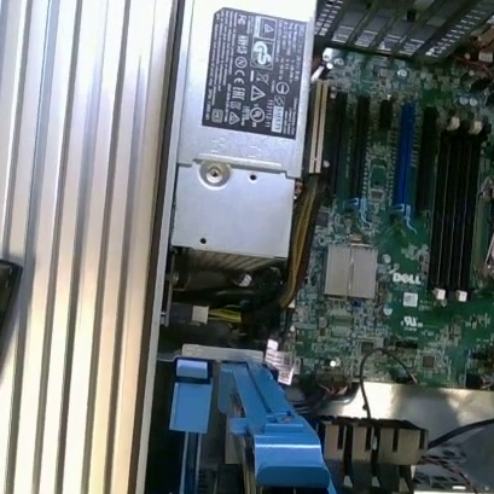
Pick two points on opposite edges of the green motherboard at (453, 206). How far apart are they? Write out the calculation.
Physical size ≈ 28.6 cm
Endpoints: (438, 386), (466, 63)
Size in the image = √((466 - 438)² + (386 - 63)²) = 324 px
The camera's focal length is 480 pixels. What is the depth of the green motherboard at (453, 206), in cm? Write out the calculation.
Distance = focal length × physical size / size in the image = 480 × 28.6 / 324 = 42.4 cm
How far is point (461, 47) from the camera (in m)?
0.400
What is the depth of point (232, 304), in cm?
33.1
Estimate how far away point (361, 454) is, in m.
0.329
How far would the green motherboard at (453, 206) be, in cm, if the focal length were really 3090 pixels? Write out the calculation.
Distance = focal length × physical size / size in the image = 3090 × 28.6 / 324 = 272.8 cm
